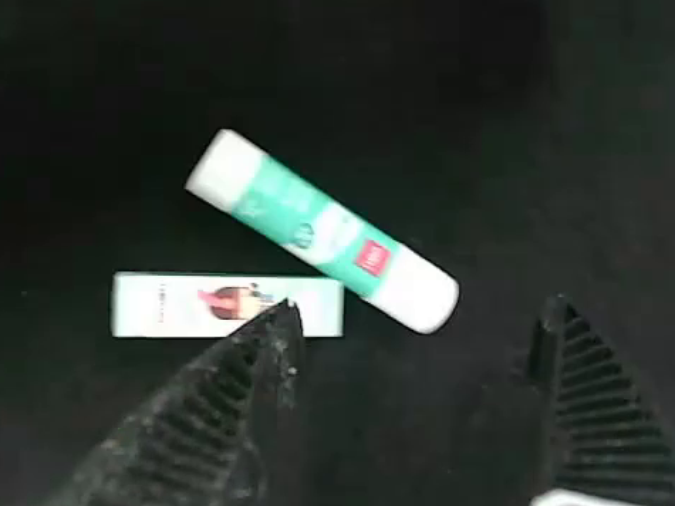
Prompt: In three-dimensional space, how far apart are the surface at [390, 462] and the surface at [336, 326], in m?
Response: ~0.047m

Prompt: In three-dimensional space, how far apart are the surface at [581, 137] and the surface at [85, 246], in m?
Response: ~0.168m

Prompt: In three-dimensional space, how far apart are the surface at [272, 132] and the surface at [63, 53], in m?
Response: ~0.060m

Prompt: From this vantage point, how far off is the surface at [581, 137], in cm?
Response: ~22.7cm

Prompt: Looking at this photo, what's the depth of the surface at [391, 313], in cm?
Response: ~19.9cm

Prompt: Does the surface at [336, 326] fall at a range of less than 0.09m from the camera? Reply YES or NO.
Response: NO

